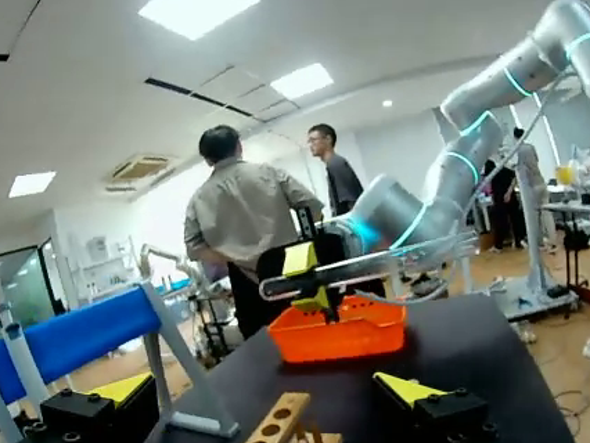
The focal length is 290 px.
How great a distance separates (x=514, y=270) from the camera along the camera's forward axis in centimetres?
265.2

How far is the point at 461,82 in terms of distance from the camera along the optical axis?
3592 mm

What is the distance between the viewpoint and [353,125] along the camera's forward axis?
497.5 cm

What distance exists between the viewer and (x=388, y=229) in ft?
1.54

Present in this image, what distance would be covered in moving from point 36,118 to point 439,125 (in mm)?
5743

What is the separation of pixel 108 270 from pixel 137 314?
4.77 metres

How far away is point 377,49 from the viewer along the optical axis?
8.910ft

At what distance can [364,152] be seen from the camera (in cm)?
518.1

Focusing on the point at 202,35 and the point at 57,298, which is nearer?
the point at 202,35

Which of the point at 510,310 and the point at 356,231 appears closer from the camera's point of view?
the point at 356,231

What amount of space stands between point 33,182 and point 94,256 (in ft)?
6.05

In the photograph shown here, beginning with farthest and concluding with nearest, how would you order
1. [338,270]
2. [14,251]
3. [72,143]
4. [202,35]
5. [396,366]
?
[14,251] → [72,143] → [202,35] → [396,366] → [338,270]

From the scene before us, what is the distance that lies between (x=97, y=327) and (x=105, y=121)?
9.541 ft

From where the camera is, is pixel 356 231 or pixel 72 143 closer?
pixel 356 231

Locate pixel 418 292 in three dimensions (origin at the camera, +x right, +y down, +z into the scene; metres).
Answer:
(1.047, 0.555, 2.256)

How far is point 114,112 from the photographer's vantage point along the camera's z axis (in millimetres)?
2352

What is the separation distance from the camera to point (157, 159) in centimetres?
393.8

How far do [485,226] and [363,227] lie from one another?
4825 mm

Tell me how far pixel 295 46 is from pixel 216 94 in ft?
3.27

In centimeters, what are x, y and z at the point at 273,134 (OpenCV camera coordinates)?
(-30.9, -136.9, 449.1)

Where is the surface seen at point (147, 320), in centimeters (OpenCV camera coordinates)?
(-21.0, 13.7, 36.4)

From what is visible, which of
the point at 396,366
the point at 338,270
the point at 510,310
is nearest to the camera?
the point at 338,270

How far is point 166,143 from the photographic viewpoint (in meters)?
3.58
